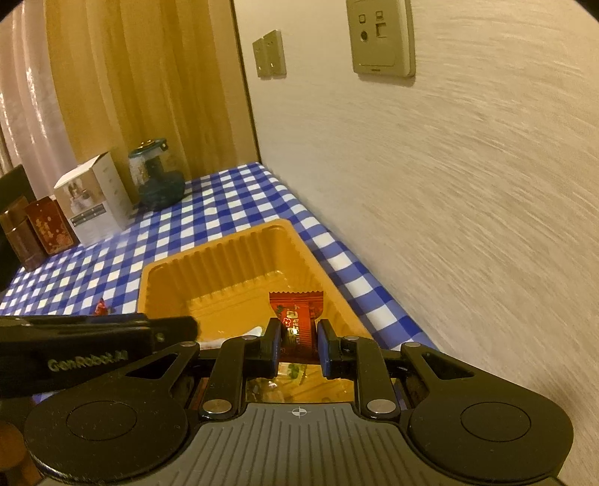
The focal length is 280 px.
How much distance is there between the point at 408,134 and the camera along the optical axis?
0.216 m

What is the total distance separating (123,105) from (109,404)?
2.535ft

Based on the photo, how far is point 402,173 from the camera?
0.246 metres

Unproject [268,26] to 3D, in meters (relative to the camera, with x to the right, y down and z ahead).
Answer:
(-0.052, -0.424, 0.378)

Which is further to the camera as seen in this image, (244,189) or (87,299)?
(244,189)

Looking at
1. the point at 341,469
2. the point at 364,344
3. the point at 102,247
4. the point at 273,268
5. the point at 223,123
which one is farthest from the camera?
the point at 223,123

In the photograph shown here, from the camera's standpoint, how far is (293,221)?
49.8cm

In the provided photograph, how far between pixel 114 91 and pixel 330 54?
59.6 cm

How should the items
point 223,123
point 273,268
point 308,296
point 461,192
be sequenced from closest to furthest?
point 308,296
point 461,192
point 273,268
point 223,123

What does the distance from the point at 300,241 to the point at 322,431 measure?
0.980ft

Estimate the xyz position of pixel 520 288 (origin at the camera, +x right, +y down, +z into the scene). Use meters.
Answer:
(0.158, 0.020, 0.152)

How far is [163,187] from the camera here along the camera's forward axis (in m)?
0.609

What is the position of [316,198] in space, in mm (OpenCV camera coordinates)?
(33, -106, 487)

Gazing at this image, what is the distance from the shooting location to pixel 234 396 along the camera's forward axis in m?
0.060

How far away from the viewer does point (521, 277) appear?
0.150 meters

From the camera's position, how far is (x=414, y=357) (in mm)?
79

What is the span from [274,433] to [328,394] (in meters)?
0.227

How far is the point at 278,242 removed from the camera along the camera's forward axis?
1.265ft

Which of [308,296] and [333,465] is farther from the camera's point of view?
[308,296]

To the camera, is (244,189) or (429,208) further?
(244,189)

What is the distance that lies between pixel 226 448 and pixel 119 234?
0.691m

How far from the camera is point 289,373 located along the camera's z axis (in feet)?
0.865

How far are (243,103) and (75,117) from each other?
0.476m
